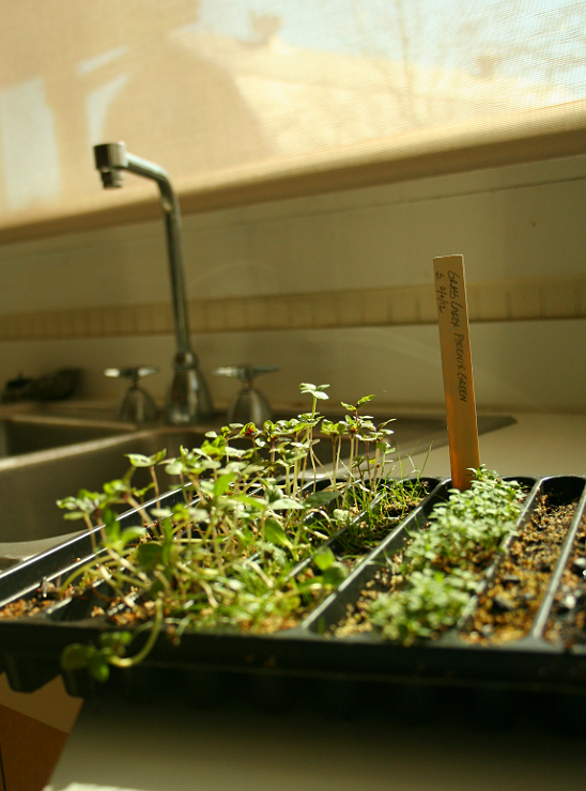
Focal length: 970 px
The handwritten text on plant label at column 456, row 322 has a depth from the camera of 516 mm.
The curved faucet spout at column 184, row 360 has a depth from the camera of 954 mm.
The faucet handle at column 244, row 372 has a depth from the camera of 903 mm.
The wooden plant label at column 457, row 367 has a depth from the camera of 520 mm.
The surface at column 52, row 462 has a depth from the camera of 890 mm.
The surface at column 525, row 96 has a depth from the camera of 750 mm.
